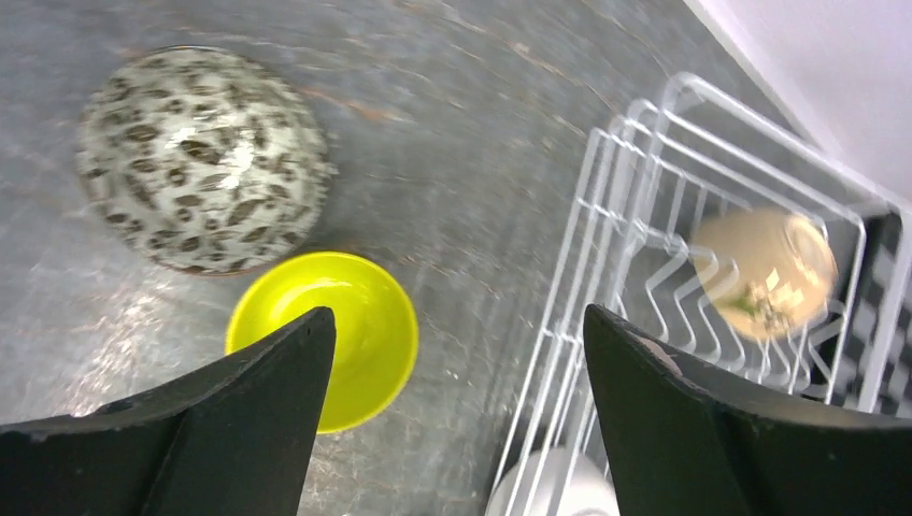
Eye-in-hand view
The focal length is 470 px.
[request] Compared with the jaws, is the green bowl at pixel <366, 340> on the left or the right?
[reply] Left, I think.
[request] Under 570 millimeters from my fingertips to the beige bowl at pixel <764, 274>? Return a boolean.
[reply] True
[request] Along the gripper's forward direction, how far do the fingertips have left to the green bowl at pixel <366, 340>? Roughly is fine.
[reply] About 3 inches along the axis.
